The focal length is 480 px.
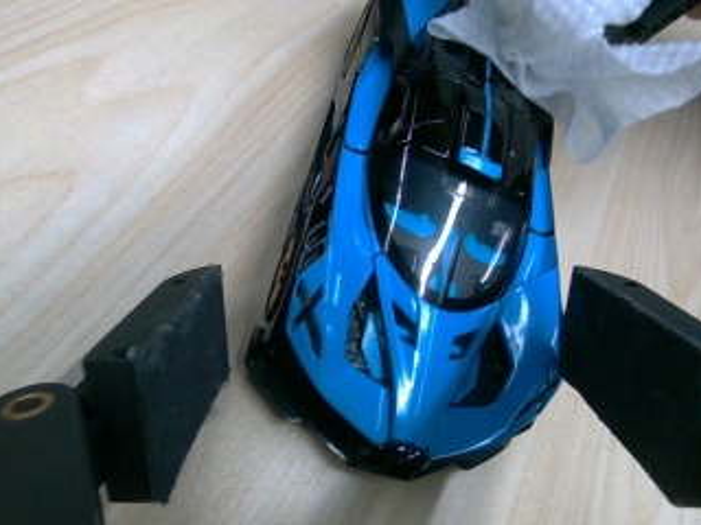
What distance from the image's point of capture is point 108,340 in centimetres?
6.3

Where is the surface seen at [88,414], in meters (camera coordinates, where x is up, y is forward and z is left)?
(-0.020, 0.061, 0.034)

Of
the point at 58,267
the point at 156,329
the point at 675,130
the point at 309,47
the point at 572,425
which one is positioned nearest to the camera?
the point at 156,329

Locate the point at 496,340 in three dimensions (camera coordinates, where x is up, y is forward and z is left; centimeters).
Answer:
(-1.7, 10.3, -3.1)

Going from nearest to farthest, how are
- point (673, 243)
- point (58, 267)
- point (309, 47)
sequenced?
point (58, 267), point (309, 47), point (673, 243)

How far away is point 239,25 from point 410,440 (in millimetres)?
133

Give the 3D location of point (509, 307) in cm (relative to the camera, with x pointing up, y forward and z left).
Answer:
(-1.0, 10.5, -3.5)

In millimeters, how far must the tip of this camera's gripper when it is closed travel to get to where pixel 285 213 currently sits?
36

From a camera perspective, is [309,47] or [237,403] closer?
[237,403]

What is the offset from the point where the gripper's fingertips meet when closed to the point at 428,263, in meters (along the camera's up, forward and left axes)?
(0.006, -0.011, -0.006)

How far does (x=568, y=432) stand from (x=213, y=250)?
104mm

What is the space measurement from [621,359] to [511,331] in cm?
2.4

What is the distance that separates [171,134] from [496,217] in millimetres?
85

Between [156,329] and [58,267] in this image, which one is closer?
[156,329]

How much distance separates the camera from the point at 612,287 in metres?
0.080

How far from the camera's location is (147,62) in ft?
0.430

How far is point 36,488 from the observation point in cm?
4.6

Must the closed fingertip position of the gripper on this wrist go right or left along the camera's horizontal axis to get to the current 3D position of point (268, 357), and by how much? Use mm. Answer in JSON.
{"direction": "left", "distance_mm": 26}

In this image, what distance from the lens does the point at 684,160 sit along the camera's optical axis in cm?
20.8

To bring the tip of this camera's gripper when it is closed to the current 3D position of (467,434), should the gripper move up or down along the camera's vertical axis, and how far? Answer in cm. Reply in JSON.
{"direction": "down", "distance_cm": 2.8}

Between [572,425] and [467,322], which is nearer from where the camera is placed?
[467,322]

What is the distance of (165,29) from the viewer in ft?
0.453

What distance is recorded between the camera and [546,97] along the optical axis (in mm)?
129

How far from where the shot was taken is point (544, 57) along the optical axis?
0.123m

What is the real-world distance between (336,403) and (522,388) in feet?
0.129

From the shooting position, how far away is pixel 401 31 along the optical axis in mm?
106

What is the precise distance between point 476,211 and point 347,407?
2.05 inches
